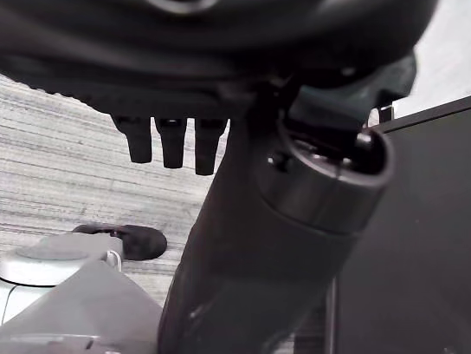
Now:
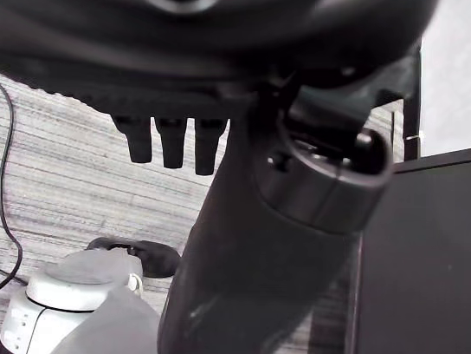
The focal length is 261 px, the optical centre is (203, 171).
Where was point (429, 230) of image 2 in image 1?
[454, 227]
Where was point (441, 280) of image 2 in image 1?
[460, 279]
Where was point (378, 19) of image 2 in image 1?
on the gripper
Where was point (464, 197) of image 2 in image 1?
out of view
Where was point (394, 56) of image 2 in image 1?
on the gripper
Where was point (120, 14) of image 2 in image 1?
on the gripper
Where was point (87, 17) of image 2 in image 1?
on the gripper
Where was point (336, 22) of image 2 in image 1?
on the gripper
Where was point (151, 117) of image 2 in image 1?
on the gripper
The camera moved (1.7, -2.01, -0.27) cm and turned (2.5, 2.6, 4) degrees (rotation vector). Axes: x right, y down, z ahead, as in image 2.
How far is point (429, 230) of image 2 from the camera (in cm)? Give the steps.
In image 1: (454, 227)
Lens distortion: small
With the camera's turn undone = (454, 227) rotated by (-2.5, -2.6, -4) degrees = (438, 220)
Shift in y = 220 − 230 = -10 px
Pixels from centre = 220 − 171 = 49 px
Depth = (focal length × move down − pixels from centre × move ahead) / shift = (261 × (-2.01) − 49 × (-0.27)) / (-10) = (-524.61 − (-13.23)) / (-10) = -511.38 / (-10) = 51.1 cm
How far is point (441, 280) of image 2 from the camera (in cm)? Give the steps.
In image 1: (460, 279)
Lens distortion: small
With the camera's turn undone = (460, 279) rotated by (-2.5, -2.6, -4) degrees = (449, 270)
Shift in y = 270 − 280 = -10 px
Pixels from centre = 270 − 171 = 99 px
Depth = (focal length × move down − pixels from centre × move ahead) / shift = (261 × (-2.01) − 99 × (-0.27)) / (-10) = (-524.61 − (-26.73)) / (-10) = -497.88 / (-10) = 49.8 cm
